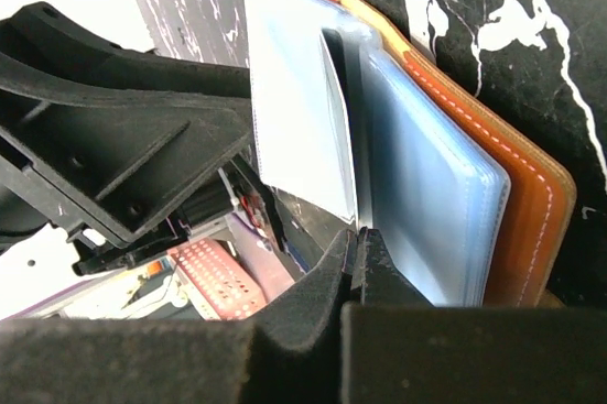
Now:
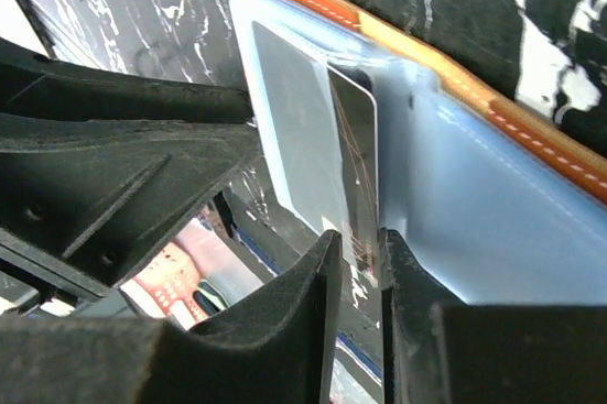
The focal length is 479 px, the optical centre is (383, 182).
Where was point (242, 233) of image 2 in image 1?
[290, 245]
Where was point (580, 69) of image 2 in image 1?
[434, 2]
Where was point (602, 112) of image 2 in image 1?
[452, 33]
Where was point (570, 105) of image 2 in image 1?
[436, 34]
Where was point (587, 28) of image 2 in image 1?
out of view
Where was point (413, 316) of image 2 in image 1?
on the gripper
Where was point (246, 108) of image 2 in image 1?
hidden
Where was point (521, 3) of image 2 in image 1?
out of view
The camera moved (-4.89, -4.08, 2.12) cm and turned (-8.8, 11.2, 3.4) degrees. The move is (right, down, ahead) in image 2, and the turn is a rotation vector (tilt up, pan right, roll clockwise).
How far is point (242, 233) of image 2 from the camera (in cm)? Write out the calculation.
In image 1: (290, 245)
Lens distortion: small
With the camera's turn undone = (290, 245) rotated by (8.8, -11.2, -3.4) degrees = (191, 181)
Parallax in y = 181 - 233 = -52 px
Pixels from centre = 181 - 182 = -1 px
Depth = (focal length * move down - pixels from centre * move ahead) / parallax = (479 * (-4.08) - (-1) * 2.12) / (-52) = (-1954.32 - (-2.12)) / (-52) = -1952.2 / (-52) = 37.5 cm
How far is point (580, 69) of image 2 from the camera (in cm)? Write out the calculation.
In image 1: (434, 2)
Lens distortion: small
With the camera's turn undone = (434, 2) rotated by (8.8, -11.2, -3.4) degrees = (326, -88)
Parallax in x = 326 - 580 = -254 px
Pixels from centre = 326 - 383 = -57 px
Depth = (focal length * move right - pixels from centre * move ahead) / parallax = (479 * (-4.89) - (-57) * 2.12) / (-254) = (-2342.31 - (-120.84)) / (-254) = -2221.47 / (-254) = 8.7 cm
